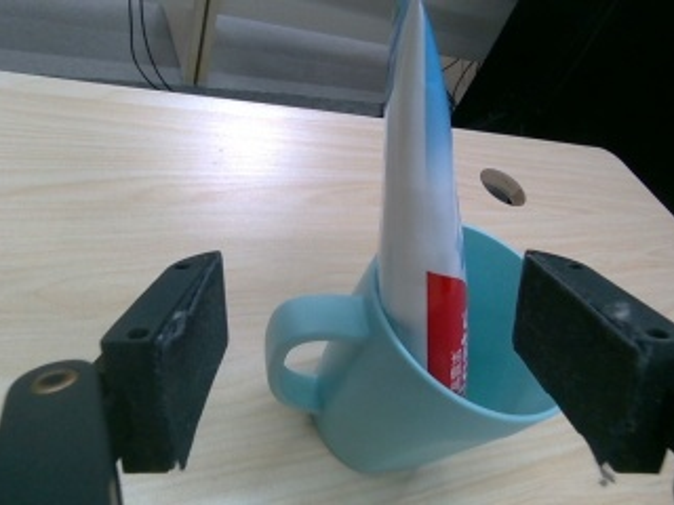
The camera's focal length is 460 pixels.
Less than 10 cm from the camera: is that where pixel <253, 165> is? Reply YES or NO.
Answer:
NO.
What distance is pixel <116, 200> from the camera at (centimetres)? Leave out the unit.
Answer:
26.5
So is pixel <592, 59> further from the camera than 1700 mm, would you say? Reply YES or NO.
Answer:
NO.
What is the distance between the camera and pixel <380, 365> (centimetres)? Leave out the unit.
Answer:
15.5
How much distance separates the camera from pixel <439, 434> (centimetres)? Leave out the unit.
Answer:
15.9
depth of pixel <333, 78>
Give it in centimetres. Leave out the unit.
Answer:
179.4
